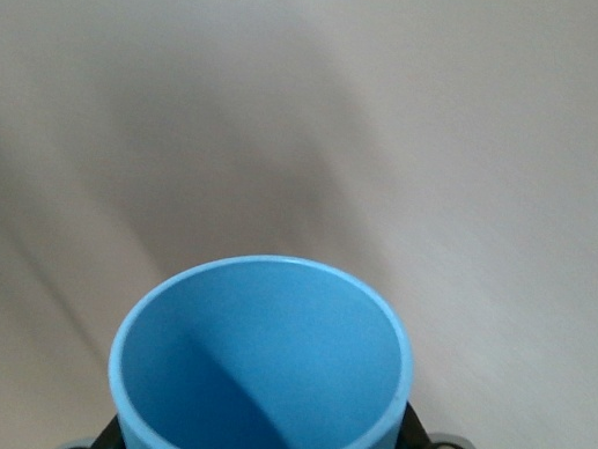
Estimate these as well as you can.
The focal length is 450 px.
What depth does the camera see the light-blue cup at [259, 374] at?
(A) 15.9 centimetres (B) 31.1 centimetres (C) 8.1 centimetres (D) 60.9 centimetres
A
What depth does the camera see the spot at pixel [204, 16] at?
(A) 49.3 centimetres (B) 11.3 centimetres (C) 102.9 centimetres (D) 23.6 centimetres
D
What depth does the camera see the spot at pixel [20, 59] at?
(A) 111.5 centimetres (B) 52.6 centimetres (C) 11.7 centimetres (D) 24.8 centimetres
D
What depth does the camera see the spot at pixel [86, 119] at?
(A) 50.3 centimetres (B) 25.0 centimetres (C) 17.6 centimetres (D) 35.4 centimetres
B
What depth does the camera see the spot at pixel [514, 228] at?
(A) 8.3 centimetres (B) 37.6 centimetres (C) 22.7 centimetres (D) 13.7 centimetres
C
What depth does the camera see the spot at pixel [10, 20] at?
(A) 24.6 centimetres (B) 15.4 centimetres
A
